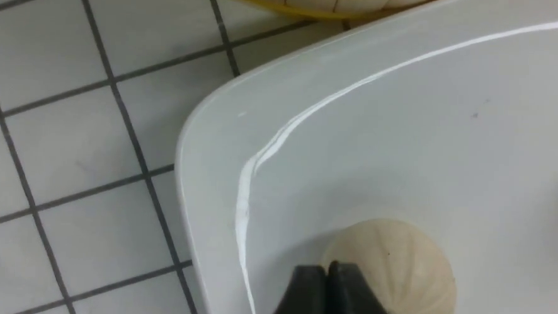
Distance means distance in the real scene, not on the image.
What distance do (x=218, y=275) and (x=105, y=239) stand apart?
0.172 ft

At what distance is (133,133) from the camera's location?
0.235 metres

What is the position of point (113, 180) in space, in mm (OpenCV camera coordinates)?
(-68, 9, 237)

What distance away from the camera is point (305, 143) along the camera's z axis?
22.7 cm

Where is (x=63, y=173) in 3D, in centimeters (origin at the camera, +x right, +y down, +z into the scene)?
(-8.8, 0.7, 23.7)

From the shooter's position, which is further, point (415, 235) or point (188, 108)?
point (188, 108)

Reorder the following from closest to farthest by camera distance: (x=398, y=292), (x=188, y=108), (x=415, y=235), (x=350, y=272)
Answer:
(x=350, y=272)
(x=398, y=292)
(x=415, y=235)
(x=188, y=108)

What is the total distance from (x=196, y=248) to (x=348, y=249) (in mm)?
57

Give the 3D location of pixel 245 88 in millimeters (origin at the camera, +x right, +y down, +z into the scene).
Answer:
(-12, -25, 210)

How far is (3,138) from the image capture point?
23.6 cm

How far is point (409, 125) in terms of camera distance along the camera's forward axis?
8.92 inches

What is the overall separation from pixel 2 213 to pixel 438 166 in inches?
7.05

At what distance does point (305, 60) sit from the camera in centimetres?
21.2

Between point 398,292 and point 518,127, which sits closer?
point 398,292

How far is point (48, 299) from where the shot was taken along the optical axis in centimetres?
24.2

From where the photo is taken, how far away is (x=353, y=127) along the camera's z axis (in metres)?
0.227

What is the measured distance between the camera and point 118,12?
23.1cm

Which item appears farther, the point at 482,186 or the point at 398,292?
the point at 482,186

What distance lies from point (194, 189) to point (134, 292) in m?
0.060

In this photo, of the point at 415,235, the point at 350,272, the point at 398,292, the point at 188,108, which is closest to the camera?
the point at 350,272

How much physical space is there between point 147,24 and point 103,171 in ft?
0.205

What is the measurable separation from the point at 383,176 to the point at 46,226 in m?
0.140

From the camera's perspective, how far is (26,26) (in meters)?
0.232
